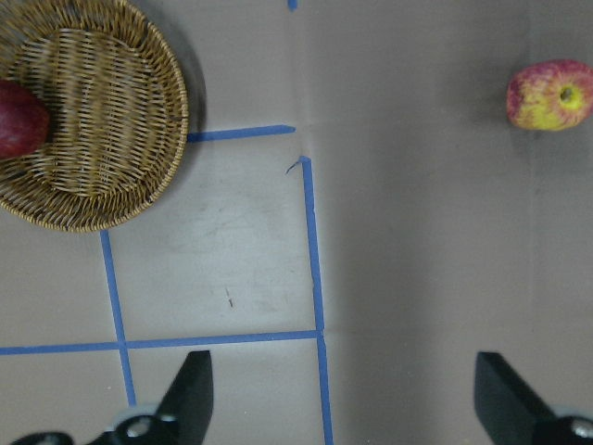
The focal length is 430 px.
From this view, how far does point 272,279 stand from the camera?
0.484m

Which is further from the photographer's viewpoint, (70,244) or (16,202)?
(70,244)

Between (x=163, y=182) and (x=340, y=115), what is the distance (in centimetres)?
19.4

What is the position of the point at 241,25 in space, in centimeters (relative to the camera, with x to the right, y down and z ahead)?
(-5.9, -20.4, 44.1)

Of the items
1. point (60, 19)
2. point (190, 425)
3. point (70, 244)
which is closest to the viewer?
point (190, 425)

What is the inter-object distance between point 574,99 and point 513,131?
0.072 m

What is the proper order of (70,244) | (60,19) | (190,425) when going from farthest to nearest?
1. (70,244)
2. (60,19)
3. (190,425)

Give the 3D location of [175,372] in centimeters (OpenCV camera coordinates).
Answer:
(-14.6, 17.5, 50.7)

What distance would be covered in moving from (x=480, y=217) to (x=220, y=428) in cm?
38.9

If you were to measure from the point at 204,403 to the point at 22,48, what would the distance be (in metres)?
0.468

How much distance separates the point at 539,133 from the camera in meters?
0.445

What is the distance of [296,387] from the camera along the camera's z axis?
50.4cm

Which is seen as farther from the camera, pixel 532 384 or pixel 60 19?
pixel 532 384

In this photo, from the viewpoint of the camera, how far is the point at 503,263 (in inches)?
18.45

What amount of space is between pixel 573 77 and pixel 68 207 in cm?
50.7

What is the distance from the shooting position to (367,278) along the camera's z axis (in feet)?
1.570

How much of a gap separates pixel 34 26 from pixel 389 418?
0.577m

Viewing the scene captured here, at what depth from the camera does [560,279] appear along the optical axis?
1.537 feet

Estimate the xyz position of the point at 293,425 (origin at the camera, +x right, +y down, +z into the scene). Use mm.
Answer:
(-7, 239, 512)

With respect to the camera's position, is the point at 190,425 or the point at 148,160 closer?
the point at 190,425

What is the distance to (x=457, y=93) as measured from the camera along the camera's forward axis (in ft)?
1.450

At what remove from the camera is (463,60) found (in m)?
0.437

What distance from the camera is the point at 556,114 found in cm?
38.0
